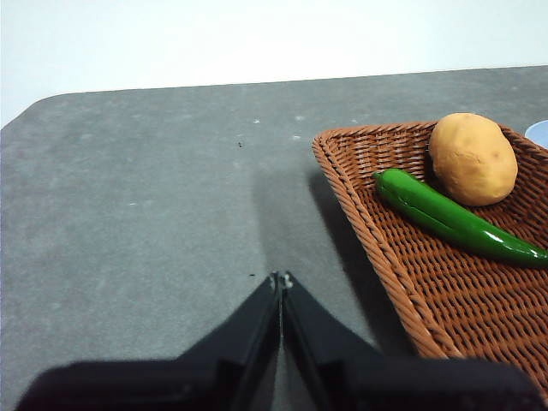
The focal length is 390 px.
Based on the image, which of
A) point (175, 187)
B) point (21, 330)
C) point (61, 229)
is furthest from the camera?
point (175, 187)

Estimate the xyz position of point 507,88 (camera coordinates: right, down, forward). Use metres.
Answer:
(0.394, -0.204, 0.679)

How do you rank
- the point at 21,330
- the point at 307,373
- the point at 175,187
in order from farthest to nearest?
the point at 175,187 > the point at 21,330 > the point at 307,373

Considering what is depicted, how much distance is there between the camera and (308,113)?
0.60 metres

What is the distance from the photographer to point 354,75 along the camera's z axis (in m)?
0.76

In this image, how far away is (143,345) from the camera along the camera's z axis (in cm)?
25.3

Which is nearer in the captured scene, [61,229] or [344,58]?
[61,229]

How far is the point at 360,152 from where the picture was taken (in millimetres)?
386

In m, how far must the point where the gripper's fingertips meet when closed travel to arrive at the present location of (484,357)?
0.17

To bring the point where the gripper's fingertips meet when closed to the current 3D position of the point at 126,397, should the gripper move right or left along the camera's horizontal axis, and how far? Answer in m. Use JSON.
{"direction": "left", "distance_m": 0.021}

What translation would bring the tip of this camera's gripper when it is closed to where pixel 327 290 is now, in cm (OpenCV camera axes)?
(3.4, 3.3, 16.6)

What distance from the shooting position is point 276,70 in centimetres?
73.7

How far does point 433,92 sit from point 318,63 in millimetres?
216

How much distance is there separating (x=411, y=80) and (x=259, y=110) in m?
0.31

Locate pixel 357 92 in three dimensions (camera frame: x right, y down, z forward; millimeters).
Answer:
(134, -198, 679)

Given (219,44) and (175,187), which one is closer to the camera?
(175,187)

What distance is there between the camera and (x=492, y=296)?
0.27 metres

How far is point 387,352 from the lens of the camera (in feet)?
0.80

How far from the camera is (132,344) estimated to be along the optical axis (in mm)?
254

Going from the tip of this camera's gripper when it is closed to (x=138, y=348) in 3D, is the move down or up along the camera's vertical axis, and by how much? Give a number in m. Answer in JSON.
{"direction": "down", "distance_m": 0.062}

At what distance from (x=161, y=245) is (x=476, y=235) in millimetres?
254

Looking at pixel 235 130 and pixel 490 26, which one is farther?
pixel 490 26

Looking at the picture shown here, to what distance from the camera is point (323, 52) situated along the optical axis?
73.0cm

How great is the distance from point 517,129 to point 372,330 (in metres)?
0.43

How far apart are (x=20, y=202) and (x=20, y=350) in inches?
8.04

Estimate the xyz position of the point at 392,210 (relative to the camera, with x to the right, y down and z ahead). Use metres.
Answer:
(0.102, 0.004, 0.354)

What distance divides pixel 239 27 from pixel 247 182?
1.276 ft
